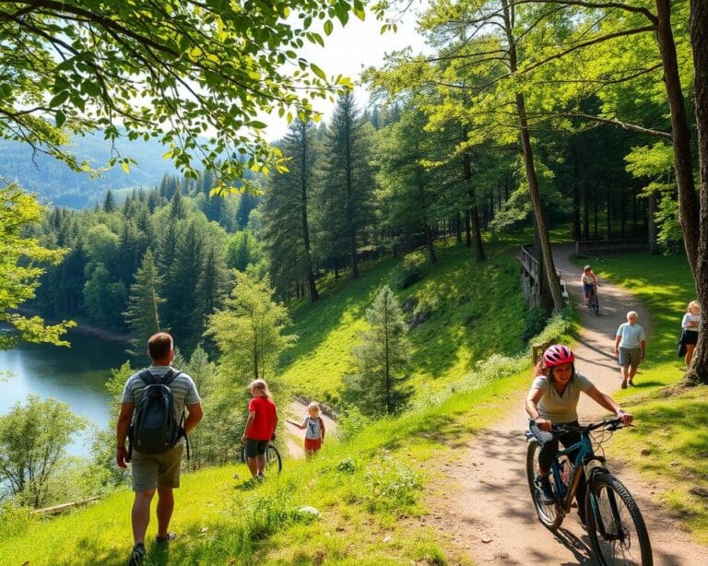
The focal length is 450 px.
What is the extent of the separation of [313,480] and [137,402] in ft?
10.1

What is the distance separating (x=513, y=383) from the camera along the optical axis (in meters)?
12.0

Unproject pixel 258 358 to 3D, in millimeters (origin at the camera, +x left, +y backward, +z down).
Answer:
(4915, -23312, 3870)

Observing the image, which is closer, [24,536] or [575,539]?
[575,539]

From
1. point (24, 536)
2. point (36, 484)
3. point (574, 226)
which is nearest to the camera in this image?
point (24, 536)

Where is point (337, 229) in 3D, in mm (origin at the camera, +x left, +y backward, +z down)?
(1603, -44969, -5267)

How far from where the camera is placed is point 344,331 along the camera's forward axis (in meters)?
35.0

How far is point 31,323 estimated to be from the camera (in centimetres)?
1260

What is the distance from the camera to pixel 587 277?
1777 centimetres

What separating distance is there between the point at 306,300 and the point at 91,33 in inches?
1742

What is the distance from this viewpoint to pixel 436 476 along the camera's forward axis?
664 cm

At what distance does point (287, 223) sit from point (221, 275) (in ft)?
64.0

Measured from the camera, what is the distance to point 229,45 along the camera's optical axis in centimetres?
477

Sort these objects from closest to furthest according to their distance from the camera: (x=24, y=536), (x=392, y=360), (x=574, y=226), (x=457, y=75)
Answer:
(x=24, y=536) → (x=457, y=75) → (x=392, y=360) → (x=574, y=226)

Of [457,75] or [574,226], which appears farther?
[574,226]

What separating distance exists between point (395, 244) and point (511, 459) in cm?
3529

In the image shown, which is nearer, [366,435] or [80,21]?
[80,21]

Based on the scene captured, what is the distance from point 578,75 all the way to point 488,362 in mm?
9216

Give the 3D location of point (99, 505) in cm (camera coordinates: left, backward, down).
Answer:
(477, -848, 417)

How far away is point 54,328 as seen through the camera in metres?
13.0

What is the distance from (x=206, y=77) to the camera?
4.38 metres

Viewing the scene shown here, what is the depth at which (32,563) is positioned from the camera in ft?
17.6

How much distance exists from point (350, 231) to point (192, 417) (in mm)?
39936
